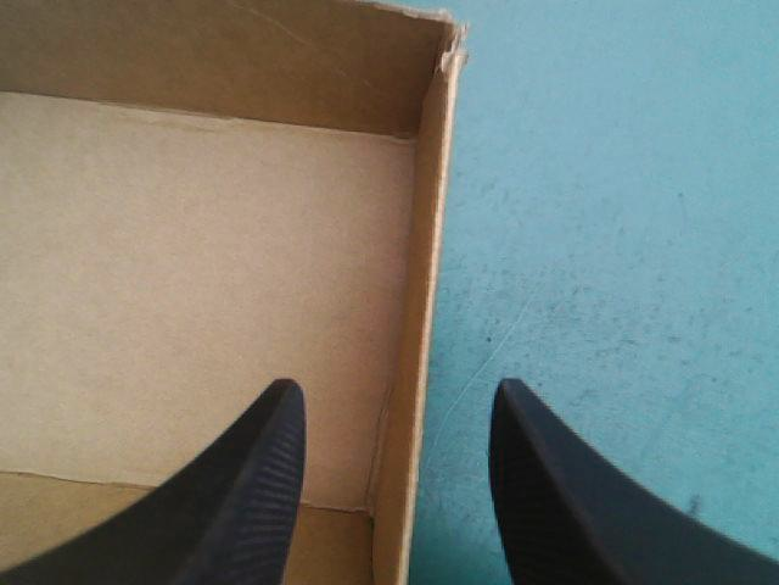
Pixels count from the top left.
### In your own frame, how far and which ways do you need to move to touch the box @ (223, 170)? Use centimetres.
8.1 cm to the left; 1.3 cm up; 18.4 cm forward

